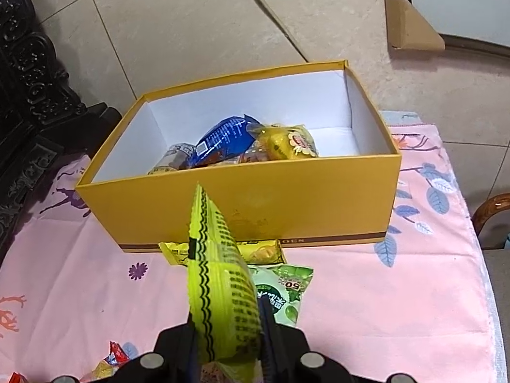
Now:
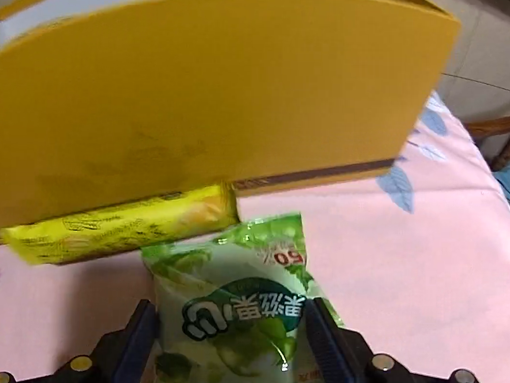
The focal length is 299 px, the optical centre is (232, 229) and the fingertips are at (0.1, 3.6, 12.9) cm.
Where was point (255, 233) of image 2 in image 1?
[286, 270]
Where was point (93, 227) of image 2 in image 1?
[210, 250]
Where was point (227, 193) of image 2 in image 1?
[277, 245]
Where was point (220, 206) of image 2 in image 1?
[273, 251]
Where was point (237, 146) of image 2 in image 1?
[283, 223]
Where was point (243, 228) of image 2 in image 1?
[282, 266]
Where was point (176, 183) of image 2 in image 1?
[254, 236]
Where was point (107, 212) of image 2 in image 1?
[218, 244]
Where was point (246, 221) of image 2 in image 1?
[286, 262]
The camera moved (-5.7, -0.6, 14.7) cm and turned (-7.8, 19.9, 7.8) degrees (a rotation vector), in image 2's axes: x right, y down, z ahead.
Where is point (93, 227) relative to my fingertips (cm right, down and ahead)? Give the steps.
Match in image 1: (210, 250)
Lens distortion: too large to triangulate
Depth ~ 13.9 cm
Right of the camera ~ -7.1 cm
Down from the camera ~ -0.1 cm
Offset = (right, down, depth) - fingertips = (-7.1, -0.1, 13.9) - (0.1, 3.6, 12.9) = (-7.2, -3.7, 1.0) cm
Would closing now pinch that exact spot? no
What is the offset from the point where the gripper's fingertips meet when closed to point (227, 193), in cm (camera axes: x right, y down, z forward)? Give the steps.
Match in image 1: (277, 245)
Lens distortion: small
Corrected for the turn = (277, 245) rotated by (7.8, -19.9, -7.8) degrees = (171, 205)
Shift in x = 171 - 227 = -56 px
Pixels from centre = 171 - 232 = -61 px
Depth = (focal length * move right - pixels from centre * move ahead) / shift = (299 * (-5.7) - (-61) * 14.7) / (-56) = (-1704.3 - (-896.7)) / (-56) = -807.6 / (-56) = 14.4 cm
Right of the camera = (x - centre x) * depth / focal length = (227 - 232) * 14.4 / 299 = -0.2 cm
Down from the camera = (y - centre y) * depth / focal length = (193 - 229) * 14.4 / 299 = -1.7 cm
Offset = (right, down, depth) - fingertips = (-0.2, -1.7, 14.4) - (0.1, 3.6, 12.9) = (-0.3, -5.3, 1.5) cm
Would closing now pinch that exact spot? no
